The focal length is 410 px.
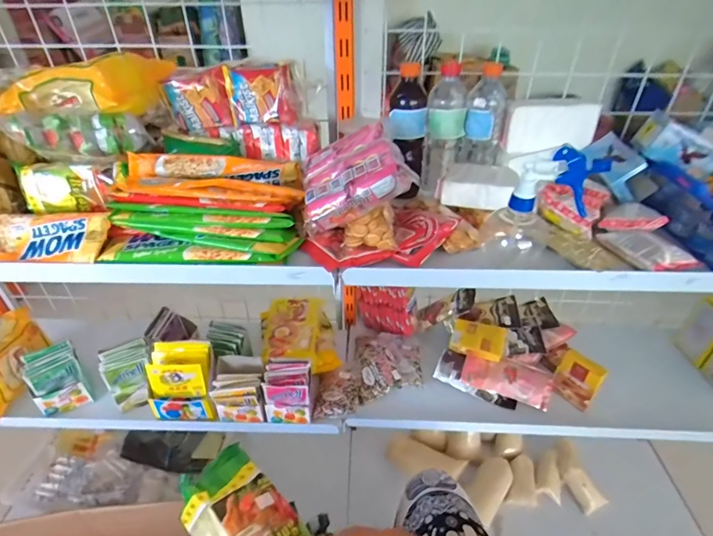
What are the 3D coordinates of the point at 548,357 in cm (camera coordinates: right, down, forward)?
(41.6, 19.3, 87.7)

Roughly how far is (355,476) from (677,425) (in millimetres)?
972

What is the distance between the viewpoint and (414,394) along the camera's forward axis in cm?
80.8

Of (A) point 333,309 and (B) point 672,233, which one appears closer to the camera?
(B) point 672,233

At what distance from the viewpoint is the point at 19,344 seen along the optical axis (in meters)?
0.79

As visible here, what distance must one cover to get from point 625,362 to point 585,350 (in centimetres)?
10.3

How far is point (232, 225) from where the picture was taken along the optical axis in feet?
1.90

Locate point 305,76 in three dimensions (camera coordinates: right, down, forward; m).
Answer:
(-0.089, -0.335, 0.710)

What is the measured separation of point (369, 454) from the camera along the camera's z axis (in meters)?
1.18

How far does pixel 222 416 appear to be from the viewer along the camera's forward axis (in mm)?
738

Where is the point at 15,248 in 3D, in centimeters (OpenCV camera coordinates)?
(-49.1, -2.7, 58.4)

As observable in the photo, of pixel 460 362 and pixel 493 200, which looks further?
pixel 460 362

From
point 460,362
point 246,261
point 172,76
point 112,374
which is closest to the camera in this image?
point 246,261

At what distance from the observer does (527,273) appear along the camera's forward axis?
1.796 feet

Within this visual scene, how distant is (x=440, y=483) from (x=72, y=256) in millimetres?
680

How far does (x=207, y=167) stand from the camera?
0.61 m

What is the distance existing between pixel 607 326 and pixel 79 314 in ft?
4.42

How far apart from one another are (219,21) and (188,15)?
0.584ft

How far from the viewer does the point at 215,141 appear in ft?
2.12

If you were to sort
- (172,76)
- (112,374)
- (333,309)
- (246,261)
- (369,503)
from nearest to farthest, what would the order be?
1. (246,261)
2. (172,76)
3. (112,374)
4. (333,309)
5. (369,503)

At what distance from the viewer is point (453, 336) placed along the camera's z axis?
87.5cm

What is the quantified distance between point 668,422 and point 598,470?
377mm

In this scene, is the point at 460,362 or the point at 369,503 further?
the point at 369,503
